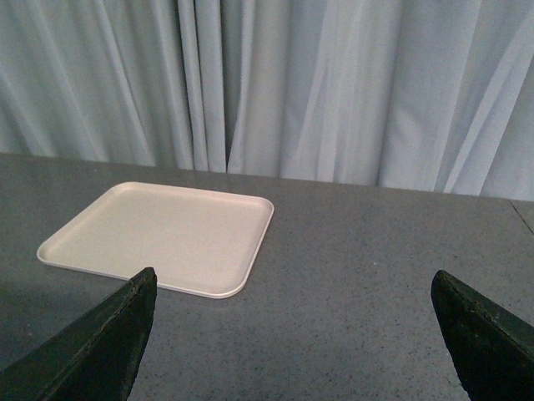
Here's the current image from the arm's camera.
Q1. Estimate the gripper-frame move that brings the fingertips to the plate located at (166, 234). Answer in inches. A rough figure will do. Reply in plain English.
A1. It's 7 in to the left, 9 in down and 14 in forward.

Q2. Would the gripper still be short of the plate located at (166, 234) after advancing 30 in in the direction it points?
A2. No.

